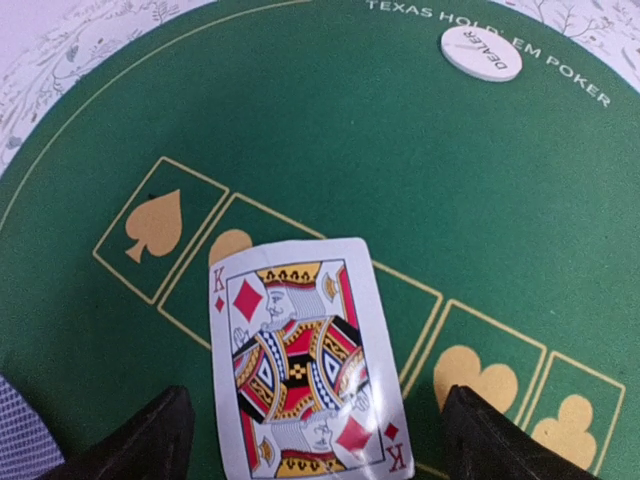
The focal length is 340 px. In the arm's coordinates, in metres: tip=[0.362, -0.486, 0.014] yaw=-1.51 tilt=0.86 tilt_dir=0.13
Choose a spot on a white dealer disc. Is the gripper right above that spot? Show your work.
White dealer disc: at (481, 52)
Going straight down, the gripper lands at: (318, 407)
Offset right in the picture ≈ 0.090 m
Offset up in the picture ≈ 0.162 m
Picture right, in the arm's axes = (cos(yaw), sin(yaw)) = (cos(-1.51), sin(-1.51)) = (0.061, -0.998)
Picture up, in the arm's axes = (-sin(yaw), cos(yaw)) = (0.998, 0.061)
Move = offset right * picture right + offset up * picture up = 0.090 * (0.061, -0.998) + 0.162 * (0.998, 0.061) = (0.167, -0.080) m
New position = tip + move = (0.362, -0.486) + (0.167, -0.080) = (0.529, -0.566) m
Length of the move = sqrt(0.167^2 + (-0.080)^2) = 0.185 m
Lined up (within 0.02 m)? 0.185 >= 0.02, so no
